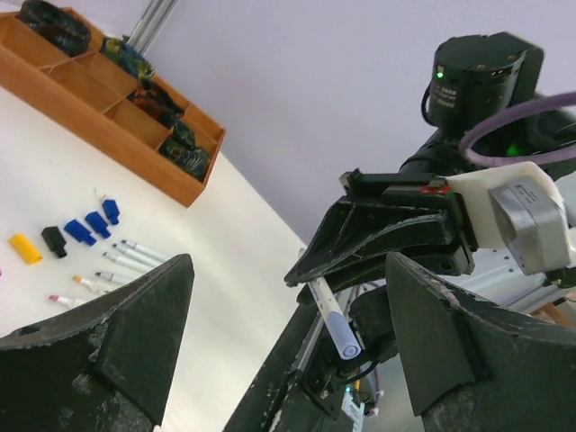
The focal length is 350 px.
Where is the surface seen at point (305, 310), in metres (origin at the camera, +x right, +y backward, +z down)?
(0.021, -0.609, 0.164)

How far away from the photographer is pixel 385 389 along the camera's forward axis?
2.012 feet

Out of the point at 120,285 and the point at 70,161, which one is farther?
the point at 70,161

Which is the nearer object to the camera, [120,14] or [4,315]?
[4,315]

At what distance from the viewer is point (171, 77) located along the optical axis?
846 millimetres

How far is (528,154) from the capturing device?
274 mm

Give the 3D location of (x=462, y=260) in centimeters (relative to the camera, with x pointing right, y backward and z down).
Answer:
(11.2, -23.2, 3.0)

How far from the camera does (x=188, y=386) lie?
35.8 cm

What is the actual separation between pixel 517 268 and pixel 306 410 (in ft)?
1.080

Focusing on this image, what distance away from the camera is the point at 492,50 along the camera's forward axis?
23.5cm

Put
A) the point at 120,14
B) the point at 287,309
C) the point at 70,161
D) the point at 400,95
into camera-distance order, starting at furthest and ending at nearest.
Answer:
the point at 120,14, the point at 400,95, the point at 287,309, the point at 70,161

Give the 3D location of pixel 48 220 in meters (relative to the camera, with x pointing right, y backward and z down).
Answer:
(-0.260, -0.368, 0.005)

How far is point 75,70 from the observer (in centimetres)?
51.3

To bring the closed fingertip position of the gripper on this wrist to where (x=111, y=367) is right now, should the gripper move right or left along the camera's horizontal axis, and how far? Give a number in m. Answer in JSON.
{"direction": "left", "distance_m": 0.041}

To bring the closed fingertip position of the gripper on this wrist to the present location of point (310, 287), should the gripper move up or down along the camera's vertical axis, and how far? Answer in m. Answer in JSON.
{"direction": "down", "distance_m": 0.034}

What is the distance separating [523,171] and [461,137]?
7.3 centimetres

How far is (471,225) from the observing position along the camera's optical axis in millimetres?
231

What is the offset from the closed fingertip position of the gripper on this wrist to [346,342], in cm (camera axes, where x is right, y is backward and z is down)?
(3.2, -4.8, 5.2)

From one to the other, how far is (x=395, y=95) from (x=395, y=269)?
2.160ft

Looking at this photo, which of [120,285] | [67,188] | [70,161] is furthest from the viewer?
[70,161]

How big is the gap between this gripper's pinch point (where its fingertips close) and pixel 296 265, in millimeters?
124

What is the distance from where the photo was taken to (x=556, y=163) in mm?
270

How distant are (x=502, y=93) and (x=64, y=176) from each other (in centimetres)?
46.1

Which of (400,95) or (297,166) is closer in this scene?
(400,95)

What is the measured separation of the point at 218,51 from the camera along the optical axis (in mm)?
797

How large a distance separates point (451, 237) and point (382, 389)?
485mm

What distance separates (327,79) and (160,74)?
41.5 centimetres
